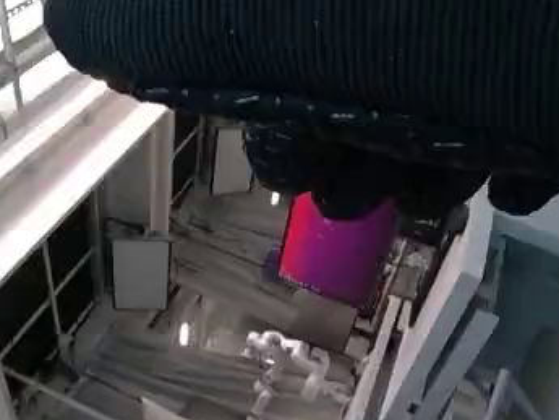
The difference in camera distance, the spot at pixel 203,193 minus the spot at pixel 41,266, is 2.12 metres.
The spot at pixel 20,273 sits 3.84 metres from the camera.
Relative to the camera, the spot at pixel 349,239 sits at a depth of 1.96 metres.
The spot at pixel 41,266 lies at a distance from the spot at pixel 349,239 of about 2.64 metres.
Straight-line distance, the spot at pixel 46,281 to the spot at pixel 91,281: 0.65 metres.
